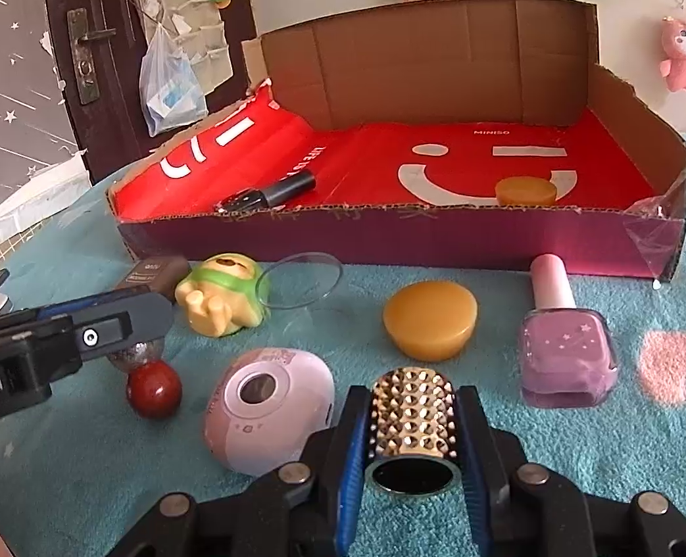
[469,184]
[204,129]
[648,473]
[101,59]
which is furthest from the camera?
[101,59]

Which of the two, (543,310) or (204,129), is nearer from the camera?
(543,310)

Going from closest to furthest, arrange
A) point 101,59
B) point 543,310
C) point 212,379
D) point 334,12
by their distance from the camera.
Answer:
point 543,310
point 212,379
point 101,59
point 334,12

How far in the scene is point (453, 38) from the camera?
33.7 cm

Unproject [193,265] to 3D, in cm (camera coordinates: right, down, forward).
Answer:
(-10.4, -1.0, 26.5)

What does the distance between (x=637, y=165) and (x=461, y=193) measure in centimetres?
12.0

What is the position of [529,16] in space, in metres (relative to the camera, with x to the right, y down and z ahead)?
(0.162, -0.253, 0.292)

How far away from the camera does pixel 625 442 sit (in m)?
0.10

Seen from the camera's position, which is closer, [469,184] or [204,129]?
[469,184]

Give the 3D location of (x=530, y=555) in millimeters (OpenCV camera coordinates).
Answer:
(33, 52, 56)

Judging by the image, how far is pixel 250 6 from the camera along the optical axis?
1216 mm

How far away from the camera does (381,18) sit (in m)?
0.35

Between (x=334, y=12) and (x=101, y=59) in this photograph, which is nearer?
(x=101, y=59)

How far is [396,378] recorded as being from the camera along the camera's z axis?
0.363 ft

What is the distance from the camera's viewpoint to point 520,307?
0.550ft

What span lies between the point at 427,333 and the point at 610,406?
0.07 meters

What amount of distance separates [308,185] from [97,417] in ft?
0.70

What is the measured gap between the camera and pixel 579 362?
11.5 cm

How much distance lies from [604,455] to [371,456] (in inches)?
3.08

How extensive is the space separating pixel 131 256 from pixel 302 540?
0.30 m

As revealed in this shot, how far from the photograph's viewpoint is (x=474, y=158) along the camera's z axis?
314 millimetres

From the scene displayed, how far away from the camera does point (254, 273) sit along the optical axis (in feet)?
0.64

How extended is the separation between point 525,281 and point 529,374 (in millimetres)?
69
